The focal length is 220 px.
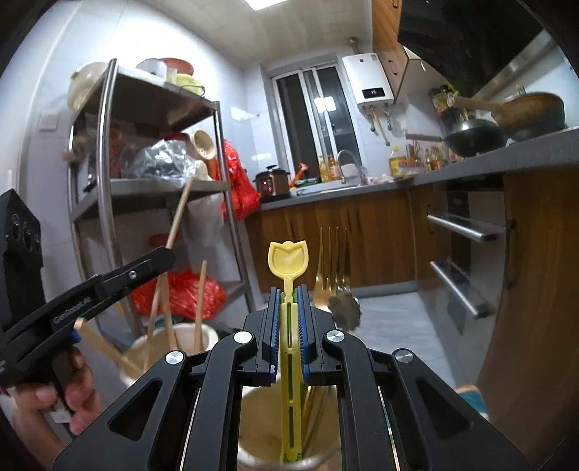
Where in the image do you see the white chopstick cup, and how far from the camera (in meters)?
(210, 333), 0.146 meters

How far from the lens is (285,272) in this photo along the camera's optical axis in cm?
14.1

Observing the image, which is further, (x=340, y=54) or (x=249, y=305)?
(x=340, y=54)

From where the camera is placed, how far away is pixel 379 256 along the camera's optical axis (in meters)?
1.430

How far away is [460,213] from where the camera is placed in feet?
1.846

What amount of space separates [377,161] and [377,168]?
0.224ft

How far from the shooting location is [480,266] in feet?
1.478

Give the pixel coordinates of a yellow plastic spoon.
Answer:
(288, 259)

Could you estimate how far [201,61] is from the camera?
122.1 cm

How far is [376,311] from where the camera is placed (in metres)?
1.304

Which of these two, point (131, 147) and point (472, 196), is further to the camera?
point (131, 147)

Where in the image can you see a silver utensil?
[346,308]

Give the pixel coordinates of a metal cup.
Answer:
[253,453]

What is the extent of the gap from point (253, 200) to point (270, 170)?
400 mm

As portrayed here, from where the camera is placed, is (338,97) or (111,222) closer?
(111,222)

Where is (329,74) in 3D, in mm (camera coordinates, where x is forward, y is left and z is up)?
(1875, -419, 1752)

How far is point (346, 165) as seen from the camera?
6.066ft

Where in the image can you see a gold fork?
[328,261]

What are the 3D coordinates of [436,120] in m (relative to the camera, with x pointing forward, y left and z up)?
(1.326, -1.190, 0.965)

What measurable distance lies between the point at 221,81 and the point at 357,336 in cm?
214.5

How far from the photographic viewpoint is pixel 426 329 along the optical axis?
965mm

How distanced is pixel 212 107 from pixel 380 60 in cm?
168.9
